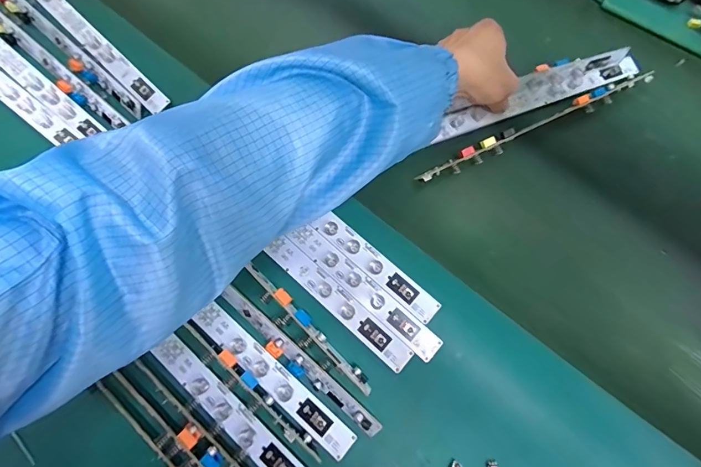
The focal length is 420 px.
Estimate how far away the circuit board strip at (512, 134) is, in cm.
42.3
